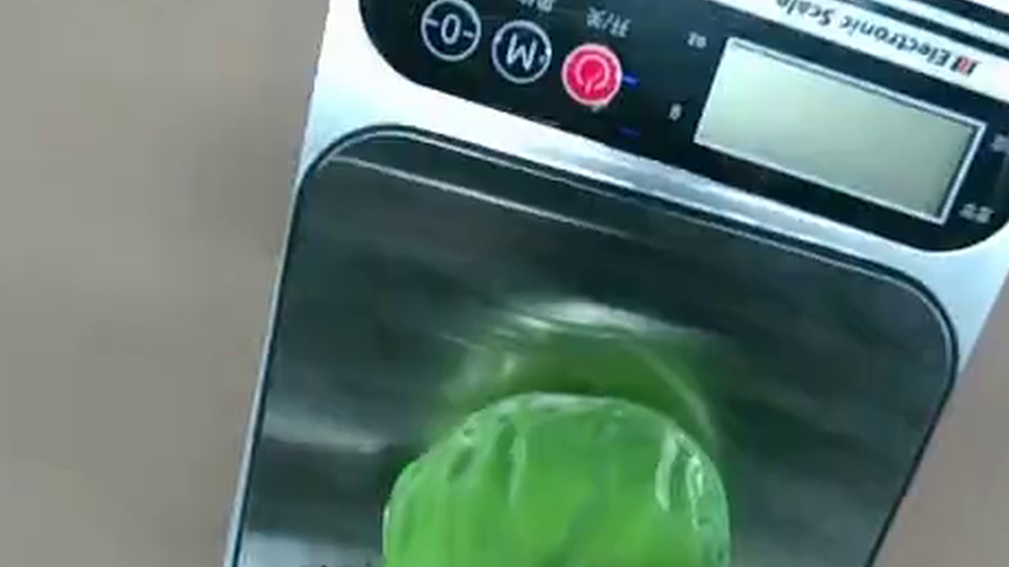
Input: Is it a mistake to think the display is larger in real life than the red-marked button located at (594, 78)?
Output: no
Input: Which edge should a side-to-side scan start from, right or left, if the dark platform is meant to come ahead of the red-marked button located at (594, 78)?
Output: right
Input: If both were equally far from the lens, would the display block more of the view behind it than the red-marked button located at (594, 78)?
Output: yes
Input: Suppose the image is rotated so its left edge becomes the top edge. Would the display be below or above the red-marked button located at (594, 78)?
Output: below
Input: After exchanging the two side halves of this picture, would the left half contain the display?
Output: yes
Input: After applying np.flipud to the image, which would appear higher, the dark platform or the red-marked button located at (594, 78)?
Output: the dark platform
